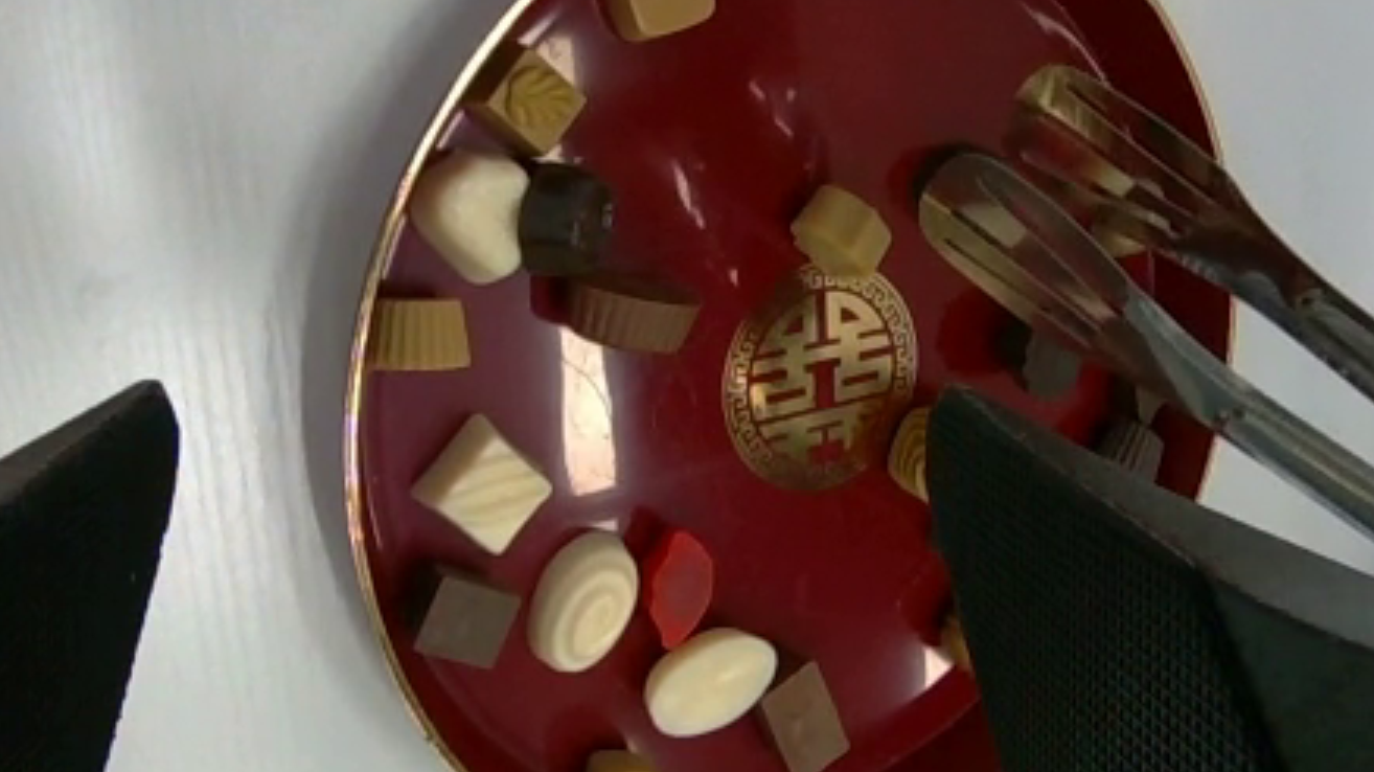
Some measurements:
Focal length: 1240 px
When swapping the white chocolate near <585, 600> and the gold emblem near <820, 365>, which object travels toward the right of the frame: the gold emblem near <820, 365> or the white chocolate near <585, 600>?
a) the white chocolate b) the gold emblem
a)
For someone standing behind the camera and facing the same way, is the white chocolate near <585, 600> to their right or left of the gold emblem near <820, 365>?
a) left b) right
a)
